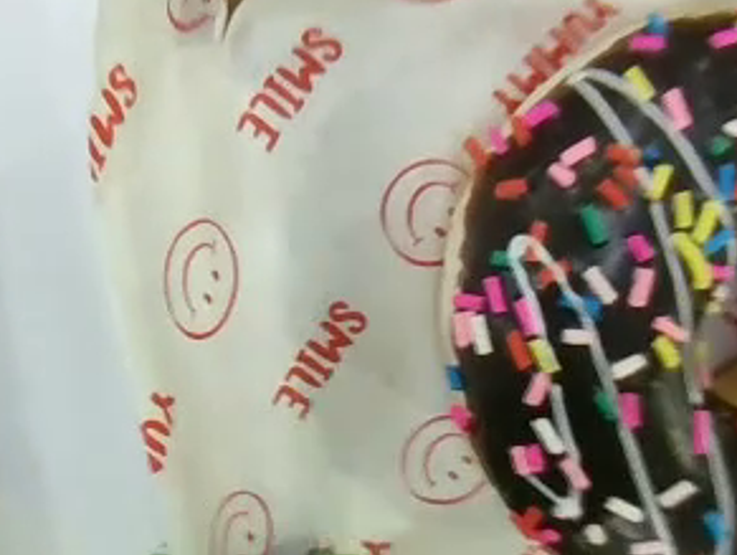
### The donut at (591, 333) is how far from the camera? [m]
0.122m

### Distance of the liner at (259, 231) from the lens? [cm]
14.6cm

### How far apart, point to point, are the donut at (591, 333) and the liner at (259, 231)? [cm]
5.5cm

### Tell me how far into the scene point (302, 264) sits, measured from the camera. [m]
0.150m

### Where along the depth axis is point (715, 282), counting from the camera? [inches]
4.8in

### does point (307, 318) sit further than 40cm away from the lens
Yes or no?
No

